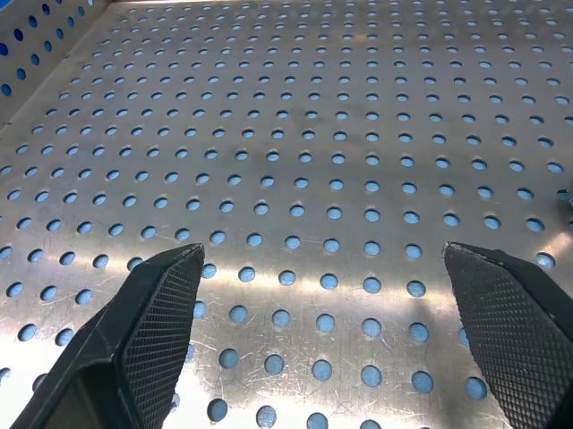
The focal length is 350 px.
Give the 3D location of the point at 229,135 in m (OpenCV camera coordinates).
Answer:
(-0.032, -0.048, 0.214)

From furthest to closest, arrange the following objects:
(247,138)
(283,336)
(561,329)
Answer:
(247,138), (283,336), (561,329)

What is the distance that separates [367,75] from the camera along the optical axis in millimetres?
237

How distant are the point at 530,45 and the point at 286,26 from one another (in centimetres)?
17.7

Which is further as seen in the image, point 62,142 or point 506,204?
point 62,142

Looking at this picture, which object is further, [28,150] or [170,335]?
[28,150]

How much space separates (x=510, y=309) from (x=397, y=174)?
0.12 meters

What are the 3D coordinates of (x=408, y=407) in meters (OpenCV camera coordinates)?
(0.045, 0.069, 0.125)

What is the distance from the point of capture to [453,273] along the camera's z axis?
10.0cm

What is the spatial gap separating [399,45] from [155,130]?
183mm

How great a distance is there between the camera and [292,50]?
0.26 m

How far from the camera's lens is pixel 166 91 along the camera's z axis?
24.6 centimetres

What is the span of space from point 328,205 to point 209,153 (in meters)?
0.08

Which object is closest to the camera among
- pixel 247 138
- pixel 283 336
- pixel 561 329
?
pixel 561 329

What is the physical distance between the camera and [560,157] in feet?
0.61

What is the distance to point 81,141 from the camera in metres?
0.22

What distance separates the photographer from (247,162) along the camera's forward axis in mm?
200

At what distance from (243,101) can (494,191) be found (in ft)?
0.51

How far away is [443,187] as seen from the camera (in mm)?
183

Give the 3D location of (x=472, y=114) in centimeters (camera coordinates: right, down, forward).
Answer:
(11.3, -6.0, 20.9)

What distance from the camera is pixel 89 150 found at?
216 millimetres

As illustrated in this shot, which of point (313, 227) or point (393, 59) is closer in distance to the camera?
point (313, 227)
